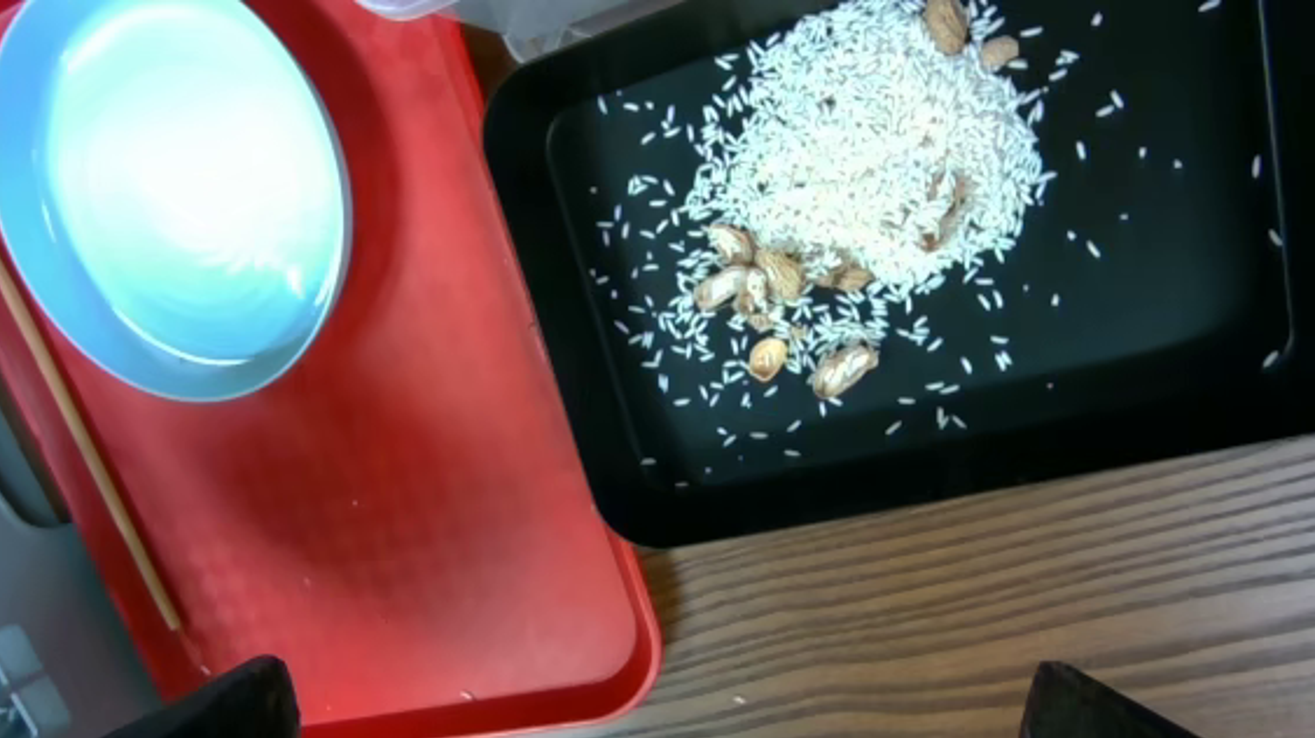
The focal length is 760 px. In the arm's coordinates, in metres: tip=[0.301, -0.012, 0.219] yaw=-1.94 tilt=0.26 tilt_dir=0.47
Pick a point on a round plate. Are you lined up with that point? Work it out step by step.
Round plate: at (164, 164)
Going straight down, the gripper lands at: (768, 365)
Offset right in the image ≈ -0.277 m
Offset up in the image ≈ 0.081 m
Image right, in the arm's axes = (cos(yaw), sin(yaw)) = (cos(-1.94), sin(-1.94)) = (-0.361, -0.933)
Image up, in the arm's axes = (-sin(yaw), cos(yaw)) = (0.933, -0.361)
Move = offset right × image right + offset up × image up = -0.277 × (-0.361, -0.933) + 0.081 × (0.933, -0.361) = (0.176, 0.229) m
Goal = tip + move = (0.301, -0.012) + (0.176, 0.229) = (0.477, 0.217) m
Distance to move = √(0.176² + 0.229²) = 0.289 m
Lined up (within 0.02 m)? 0.289 ≥ 0.02, so no
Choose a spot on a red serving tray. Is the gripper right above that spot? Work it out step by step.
Red serving tray: at (381, 545)
Going straight down, the gripper lands at: (768, 365)
Offset right in the image ≈ -0.188 m
Offset up in the image ≈ -0.101 m
Image right, in the arm's axes = (cos(yaw), sin(yaw)) = (cos(-1.94), sin(-1.94)) = (-0.361, -0.933)
Image up, in the arm's axes = (-sin(yaw), cos(yaw)) = (0.933, -0.361)
Move = offset right × image right + offset up × image up = -0.188 × (-0.361, -0.933) + (-0.101) × (0.933, -0.361) = (-0.026, 0.212) m
Goal = tip + move = (0.301, -0.012) + (-0.026, 0.212) = (0.275, 0.200) m
Distance to move = √((-0.026)² + 0.212²) = 0.214 m
Lined up (within 0.02 m)? 0.214 ≥ 0.02, so no
